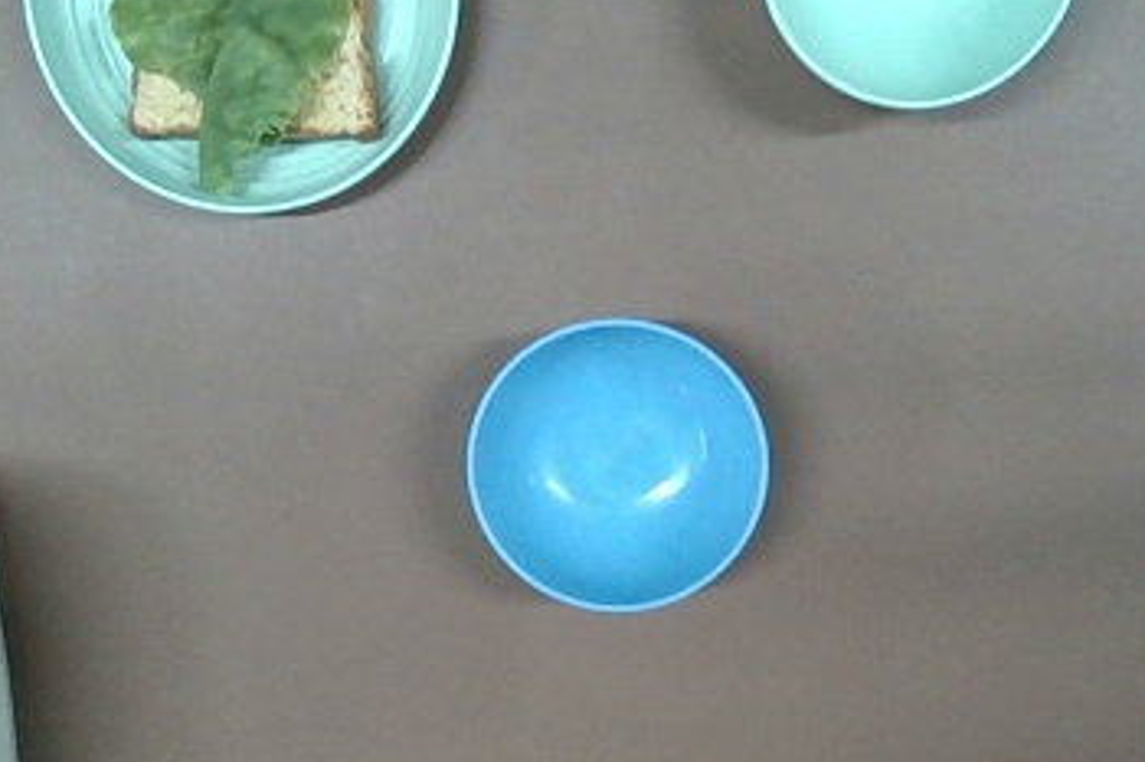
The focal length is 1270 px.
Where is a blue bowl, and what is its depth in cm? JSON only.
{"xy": [619, 446], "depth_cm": 60.8}
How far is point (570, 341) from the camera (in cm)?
58.5
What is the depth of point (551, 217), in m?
0.607
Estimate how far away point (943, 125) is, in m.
0.590
